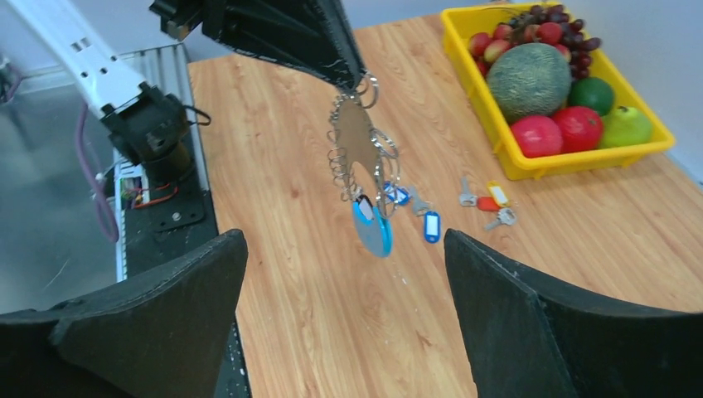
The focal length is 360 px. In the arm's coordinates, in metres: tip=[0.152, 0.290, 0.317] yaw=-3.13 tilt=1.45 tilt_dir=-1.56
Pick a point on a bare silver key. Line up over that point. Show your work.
Bare silver key: at (506, 219)
Spot straight below the gripper: (334, 357)
Offset right in the image ≈ 0.240 m
Offset up in the image ≈ 0.181 m
Image right, in the arm's axes = (cos(yaw), sin(yaw)) = (cos(-3.13), sin(-3.13)) = (-1.000, -0.012)
Image up, in the arm's axes = (-sin(yaw), cos(yaw)) = (0.012, -1.000)
Move = offset right × image right + offset up × image up = 0.240 × (-1.000, -0.012) + 0.181 × (0.012, -1.000) = (-0.238, -0.184) m
Target = tip + move = (0.152, 0.290) + (-0.238, -0.184) = (-0.086, 0.106) m
Length of the move = √((-0.238)² + (-0.184)²) = 0.301 m
Lined up before the move (within 0.02 m)? 0.301 ≥ 0.02, so no
